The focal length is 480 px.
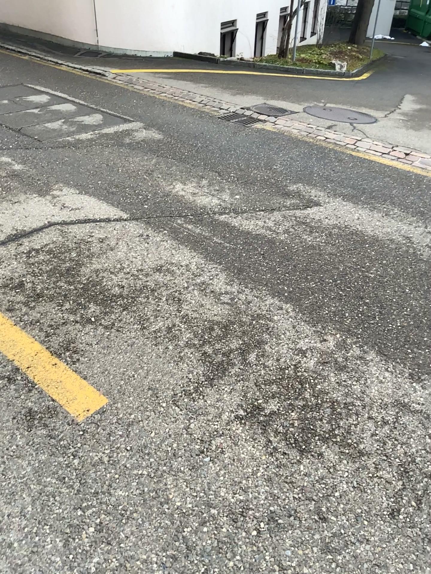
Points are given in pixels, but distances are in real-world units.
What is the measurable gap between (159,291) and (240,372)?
746mm

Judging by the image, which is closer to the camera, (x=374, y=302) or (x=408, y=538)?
(x=408, y=538)

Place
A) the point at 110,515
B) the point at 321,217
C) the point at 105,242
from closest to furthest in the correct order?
the point at 110,515 → the point at 105,242 → the point at 321,217

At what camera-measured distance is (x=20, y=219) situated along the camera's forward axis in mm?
3320

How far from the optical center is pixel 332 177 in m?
4.44

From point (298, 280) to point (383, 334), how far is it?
24.1 inches

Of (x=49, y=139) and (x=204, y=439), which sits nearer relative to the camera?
(x=204, y=439)

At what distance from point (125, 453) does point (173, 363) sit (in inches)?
20.9

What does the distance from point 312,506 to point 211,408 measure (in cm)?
57

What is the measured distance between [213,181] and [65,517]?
3.09 m

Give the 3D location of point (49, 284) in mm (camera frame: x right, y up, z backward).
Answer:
(-937, -22, -2705)

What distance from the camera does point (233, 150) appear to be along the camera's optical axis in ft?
16.1

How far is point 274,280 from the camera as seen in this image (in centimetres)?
289

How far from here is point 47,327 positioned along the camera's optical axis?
2.39m

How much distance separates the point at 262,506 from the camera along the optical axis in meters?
1.68

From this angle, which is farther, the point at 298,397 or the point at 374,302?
the point at 374,302

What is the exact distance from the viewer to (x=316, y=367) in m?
2.29

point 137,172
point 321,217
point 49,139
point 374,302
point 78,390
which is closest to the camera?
point 78,390

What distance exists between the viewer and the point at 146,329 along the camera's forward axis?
2441 millimetres

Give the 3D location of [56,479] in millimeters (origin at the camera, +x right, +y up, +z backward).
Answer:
(-566, -712, -1704)

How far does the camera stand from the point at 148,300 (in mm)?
2641

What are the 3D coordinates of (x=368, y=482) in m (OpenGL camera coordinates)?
(0.57, -0.75, -1.78)

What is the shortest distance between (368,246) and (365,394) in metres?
1.46
